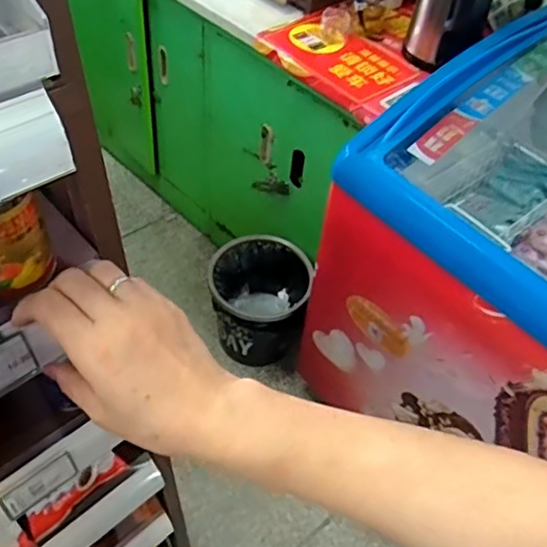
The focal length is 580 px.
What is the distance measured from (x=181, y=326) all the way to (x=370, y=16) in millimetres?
1067

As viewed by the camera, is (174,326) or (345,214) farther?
(345,214)

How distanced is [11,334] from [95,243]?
0.085 meters

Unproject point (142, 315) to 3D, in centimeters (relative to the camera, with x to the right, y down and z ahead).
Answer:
(-7.8, 2.5, 34.9)

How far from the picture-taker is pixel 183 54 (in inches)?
60.26

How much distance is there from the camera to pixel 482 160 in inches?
53.71

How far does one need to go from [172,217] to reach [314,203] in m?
0.723

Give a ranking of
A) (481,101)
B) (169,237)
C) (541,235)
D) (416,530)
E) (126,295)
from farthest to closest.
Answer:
(169,237) → (541,235) → (481,101) → (126,295) → (416,530)

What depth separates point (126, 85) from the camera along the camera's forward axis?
5.715ft

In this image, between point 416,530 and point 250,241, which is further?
point 250,241

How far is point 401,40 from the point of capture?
1275mm

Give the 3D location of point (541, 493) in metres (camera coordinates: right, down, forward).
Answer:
(0.142, 0.117, 0.313)

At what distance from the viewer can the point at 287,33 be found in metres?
1.236

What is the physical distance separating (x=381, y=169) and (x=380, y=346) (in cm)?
37.9

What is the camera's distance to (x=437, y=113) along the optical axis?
3.248 feet

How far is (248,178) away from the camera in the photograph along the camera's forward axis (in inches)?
62.05

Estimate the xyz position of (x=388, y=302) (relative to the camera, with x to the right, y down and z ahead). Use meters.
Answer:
(0.209, 0.053, 1.064)

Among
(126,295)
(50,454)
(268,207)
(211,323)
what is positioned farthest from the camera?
(211,323)

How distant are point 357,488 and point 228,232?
1524 mm

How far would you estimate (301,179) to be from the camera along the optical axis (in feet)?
4.664

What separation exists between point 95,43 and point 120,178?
0.528 m

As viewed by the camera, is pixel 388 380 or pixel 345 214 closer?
pixel 345 214

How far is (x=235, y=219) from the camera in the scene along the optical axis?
1.743 m
